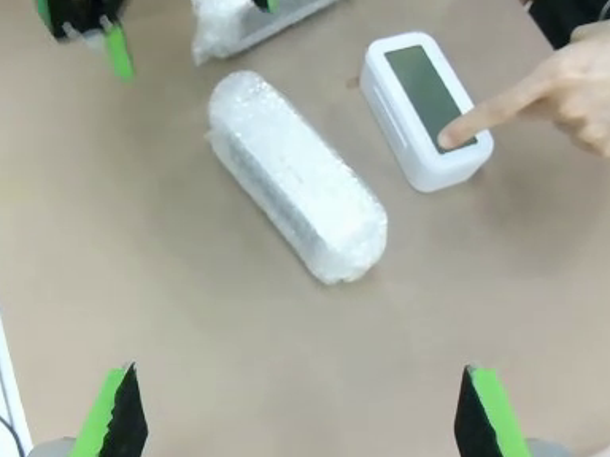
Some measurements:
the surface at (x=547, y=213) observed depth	50 centimeters.
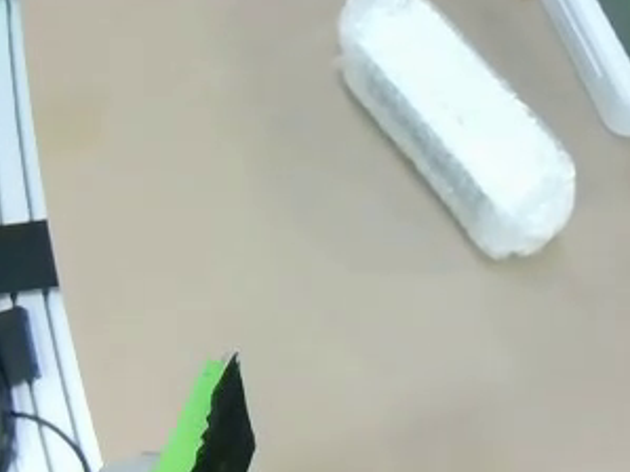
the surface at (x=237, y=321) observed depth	45 centimeters.
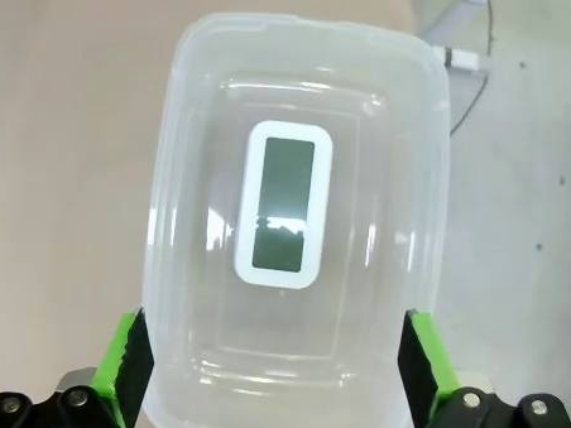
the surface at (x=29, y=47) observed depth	40 centimeters.
